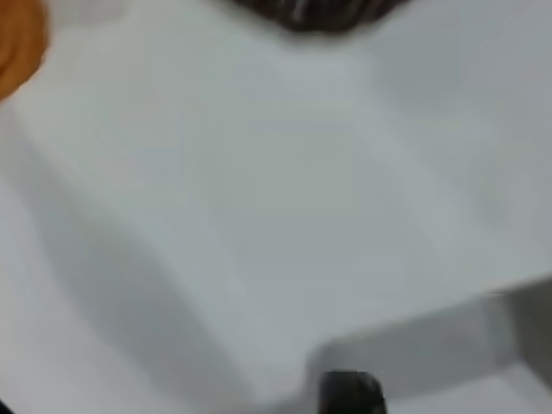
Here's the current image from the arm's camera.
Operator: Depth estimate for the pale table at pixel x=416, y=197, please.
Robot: Roughly 39.7 cm from the viewpoint.
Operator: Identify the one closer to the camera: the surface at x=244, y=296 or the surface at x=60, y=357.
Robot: the surface at x=244, y=296
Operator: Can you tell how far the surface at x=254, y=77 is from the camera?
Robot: Its depth is about 40.2 cm.
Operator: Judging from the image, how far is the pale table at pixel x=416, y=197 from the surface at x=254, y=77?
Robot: Around 8.2 cm, point to point.
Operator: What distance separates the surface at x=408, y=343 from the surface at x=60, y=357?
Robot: Estimated: 34.8 cm.
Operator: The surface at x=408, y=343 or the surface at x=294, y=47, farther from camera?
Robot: Farther: the surface at x=408, y=343
